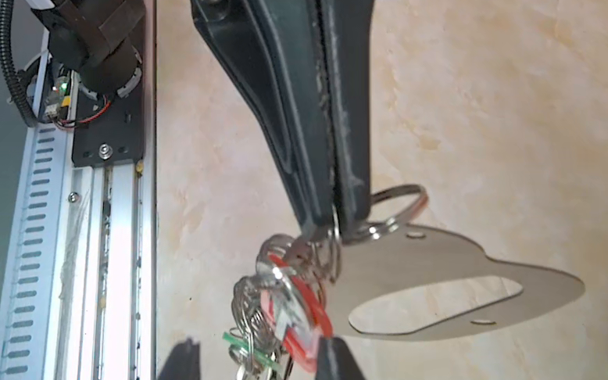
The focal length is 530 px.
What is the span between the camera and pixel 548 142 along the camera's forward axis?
1.769ft

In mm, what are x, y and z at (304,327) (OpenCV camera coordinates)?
(-1, 26, 122)

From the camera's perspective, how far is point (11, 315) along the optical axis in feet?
1.520

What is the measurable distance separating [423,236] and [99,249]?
0.428 meters

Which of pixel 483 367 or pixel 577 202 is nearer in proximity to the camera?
pixel 483 367

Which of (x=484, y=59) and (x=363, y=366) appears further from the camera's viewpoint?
(x=484, y=59)

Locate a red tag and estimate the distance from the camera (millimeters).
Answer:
[302,328], 122 millimeters

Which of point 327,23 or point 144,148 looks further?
point 144,148

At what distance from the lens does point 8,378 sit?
0.446m

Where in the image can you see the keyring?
[472, 271]

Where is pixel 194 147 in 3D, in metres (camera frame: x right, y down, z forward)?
(-0.110, -0.043, 0.525)

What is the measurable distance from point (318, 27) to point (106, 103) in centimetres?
47.5

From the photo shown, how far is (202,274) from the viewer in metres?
0.482

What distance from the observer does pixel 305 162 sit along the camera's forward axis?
0.100m

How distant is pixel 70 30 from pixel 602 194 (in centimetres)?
50.0

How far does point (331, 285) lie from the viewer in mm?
122

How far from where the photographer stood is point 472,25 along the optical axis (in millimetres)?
589

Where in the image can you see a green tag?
(243, 345)

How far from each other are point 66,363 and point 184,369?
418mm

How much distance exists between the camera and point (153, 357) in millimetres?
460
